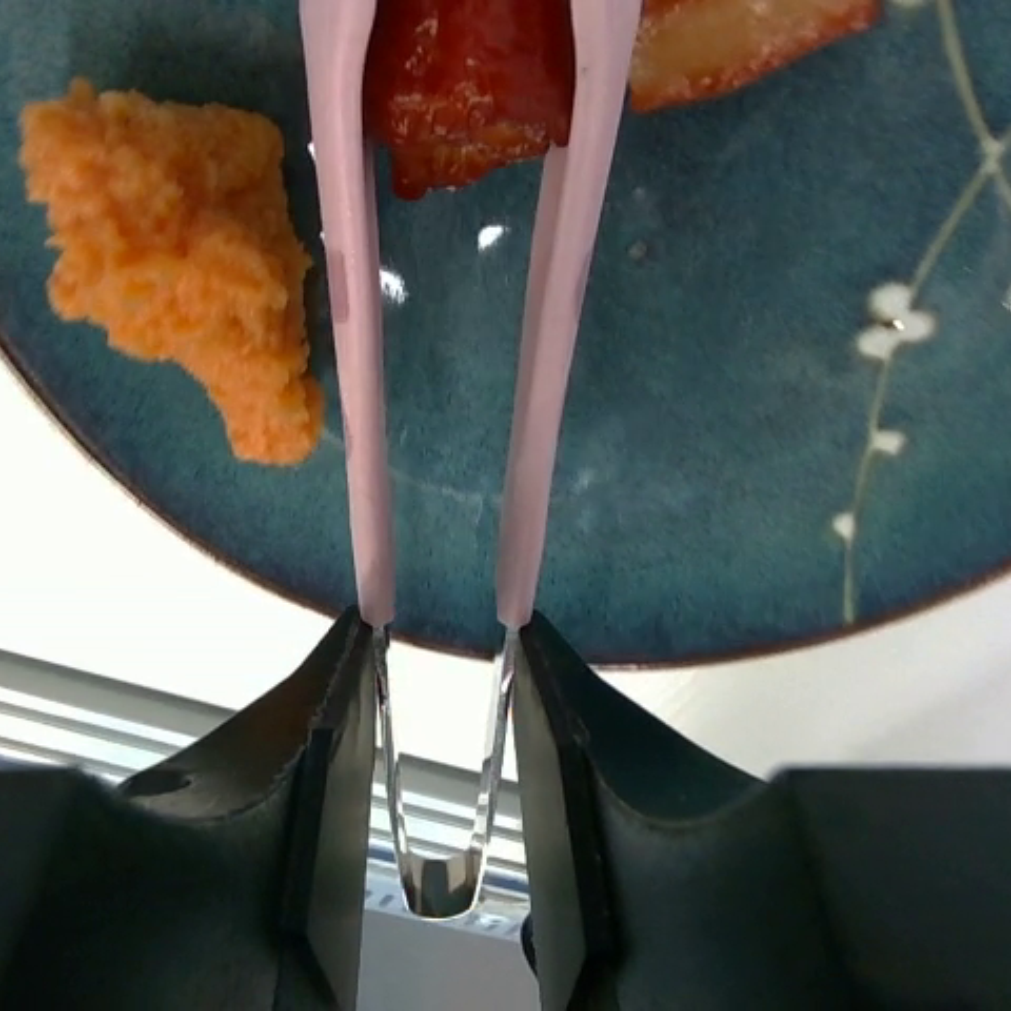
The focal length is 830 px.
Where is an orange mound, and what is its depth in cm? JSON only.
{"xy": [182, 258], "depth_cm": 10.8}
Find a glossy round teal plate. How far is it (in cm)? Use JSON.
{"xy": [847, 390], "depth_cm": 15.6}
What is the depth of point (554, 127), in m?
0.100
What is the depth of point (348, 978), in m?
0.095
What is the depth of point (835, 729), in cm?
26.0
